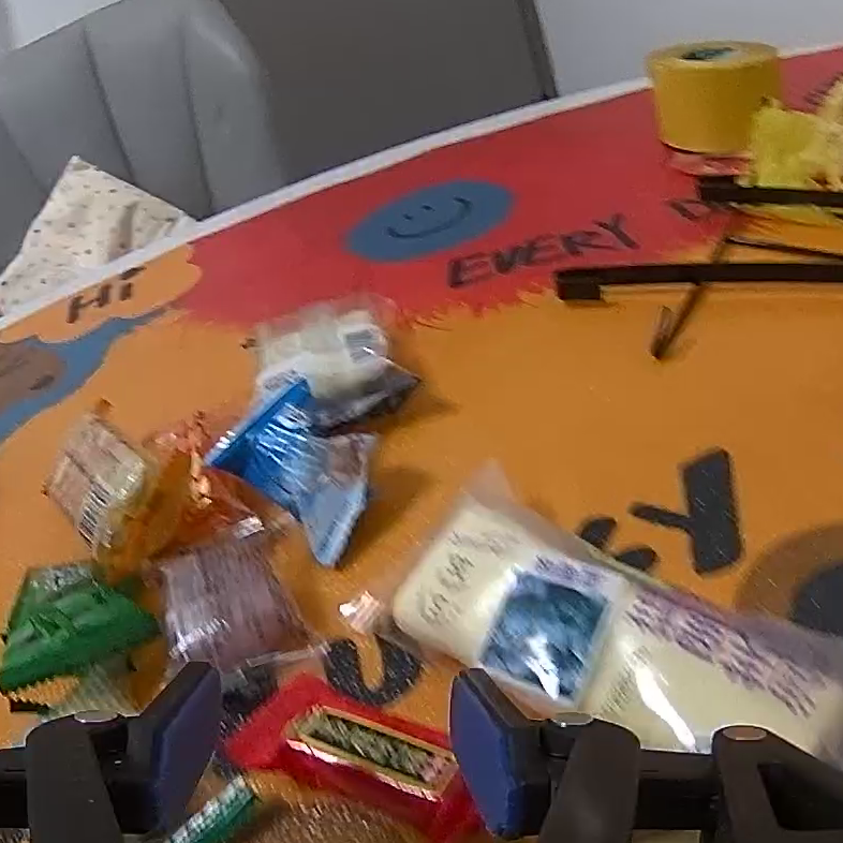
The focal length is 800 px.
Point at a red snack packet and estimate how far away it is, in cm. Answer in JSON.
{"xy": [309, 734], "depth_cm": 19.1}
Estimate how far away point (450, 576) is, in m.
0.21
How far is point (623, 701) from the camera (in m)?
0.16
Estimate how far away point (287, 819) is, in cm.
19.8
